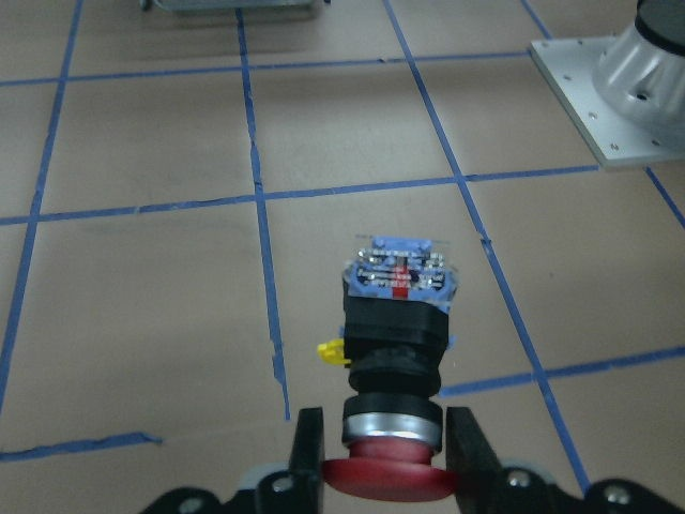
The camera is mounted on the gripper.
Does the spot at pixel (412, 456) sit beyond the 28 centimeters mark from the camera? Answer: no
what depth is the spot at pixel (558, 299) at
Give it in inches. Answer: 20.5
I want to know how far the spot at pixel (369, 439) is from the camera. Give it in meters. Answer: 0.139
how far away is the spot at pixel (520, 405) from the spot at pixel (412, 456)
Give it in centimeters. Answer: 35.4
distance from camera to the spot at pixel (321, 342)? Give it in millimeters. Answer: 475
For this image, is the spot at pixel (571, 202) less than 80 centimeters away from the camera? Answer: yes
